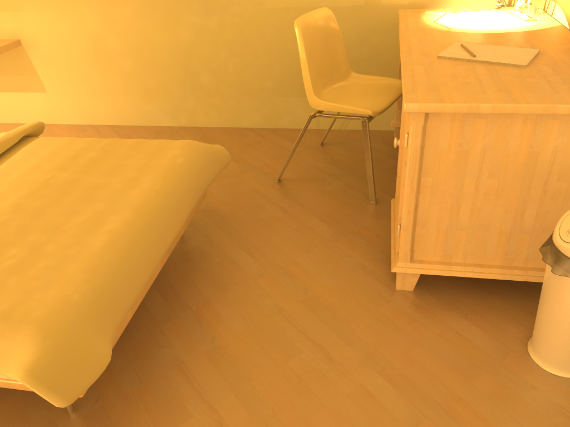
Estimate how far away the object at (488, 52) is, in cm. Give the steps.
Opposite edges: (445, 49), (534, 57)
True size ≈ 32.0 cm
Size in pixels = √((534 − 445)² + (57 − 49)²) = 89 px
Focal length ≈ 490 px
Distance = focal length × true size ÷ size in pixels = 490 × 32.0 ÷ 89 = 176.2 cm
